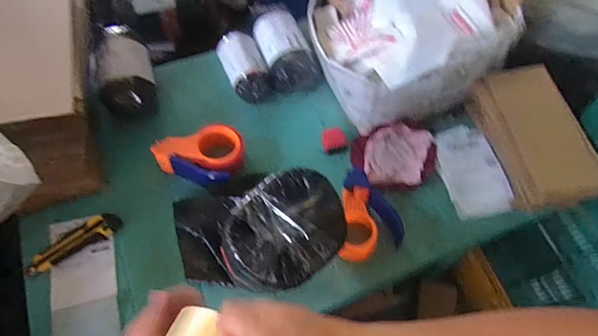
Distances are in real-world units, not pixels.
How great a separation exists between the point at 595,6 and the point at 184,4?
920 millimetres

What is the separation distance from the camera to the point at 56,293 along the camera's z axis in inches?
23.69

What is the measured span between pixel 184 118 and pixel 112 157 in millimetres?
163

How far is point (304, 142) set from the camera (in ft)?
2.58

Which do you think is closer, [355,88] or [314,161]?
[355,88]

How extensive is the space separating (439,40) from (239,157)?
0.41m

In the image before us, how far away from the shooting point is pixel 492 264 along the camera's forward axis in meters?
1.02

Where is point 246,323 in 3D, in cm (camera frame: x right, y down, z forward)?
(-3.8, 11.3, 26.7)

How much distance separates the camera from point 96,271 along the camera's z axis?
623 millimetres

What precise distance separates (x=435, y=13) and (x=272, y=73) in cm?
32.3

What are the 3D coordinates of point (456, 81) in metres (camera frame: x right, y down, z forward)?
(0.286, -0.155, 0.701)

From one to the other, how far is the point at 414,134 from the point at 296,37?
1.009ft

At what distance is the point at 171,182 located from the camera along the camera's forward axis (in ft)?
2.34

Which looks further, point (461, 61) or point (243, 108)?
point (243, 108)

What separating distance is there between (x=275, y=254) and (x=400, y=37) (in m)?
0.48

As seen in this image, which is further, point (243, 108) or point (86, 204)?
point (243, 108)

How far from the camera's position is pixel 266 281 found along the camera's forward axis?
402 mm

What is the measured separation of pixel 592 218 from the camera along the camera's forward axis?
715 mm

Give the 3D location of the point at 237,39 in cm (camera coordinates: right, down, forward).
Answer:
(-12.9, -26.6, 80.9)

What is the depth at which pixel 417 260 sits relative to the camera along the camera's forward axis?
24.86 inches

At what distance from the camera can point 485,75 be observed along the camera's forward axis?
0.73 m

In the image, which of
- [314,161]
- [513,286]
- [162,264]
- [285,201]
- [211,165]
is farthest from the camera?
[513,286]

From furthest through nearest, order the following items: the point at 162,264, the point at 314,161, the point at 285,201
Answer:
1. the point at 314,161
2. the point at 162,264
3. the point at 285,201
